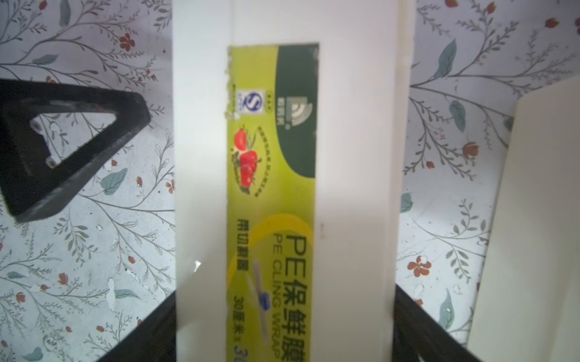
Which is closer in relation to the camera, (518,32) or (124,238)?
(518,32)

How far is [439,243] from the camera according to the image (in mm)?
162

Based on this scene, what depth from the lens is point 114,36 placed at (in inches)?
7.21

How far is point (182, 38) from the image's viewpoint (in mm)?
62

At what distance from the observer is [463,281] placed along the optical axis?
161 mm

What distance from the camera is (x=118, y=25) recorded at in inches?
7.18

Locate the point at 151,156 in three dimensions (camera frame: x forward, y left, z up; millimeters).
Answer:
(186, 124, 18)

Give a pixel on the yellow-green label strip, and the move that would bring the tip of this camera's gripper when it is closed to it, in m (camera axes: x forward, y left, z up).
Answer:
(272,200), offset (-0.031, 0.005, 0.044)

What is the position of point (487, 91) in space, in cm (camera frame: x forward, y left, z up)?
(15.2, -15.0, 6.0)

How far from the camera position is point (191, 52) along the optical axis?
6.1cm

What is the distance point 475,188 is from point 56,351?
42.1 cm

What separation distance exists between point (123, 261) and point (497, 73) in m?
0.351

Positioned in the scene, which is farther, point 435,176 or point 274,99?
point 435,176

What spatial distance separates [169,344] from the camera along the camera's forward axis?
0.242 feet

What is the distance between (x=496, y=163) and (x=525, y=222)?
0.045 meters

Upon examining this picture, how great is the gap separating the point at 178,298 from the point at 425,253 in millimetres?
177

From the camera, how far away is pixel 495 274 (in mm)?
156

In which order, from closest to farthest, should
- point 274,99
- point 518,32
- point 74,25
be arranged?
point 274,99, point 518,32, point 74,25
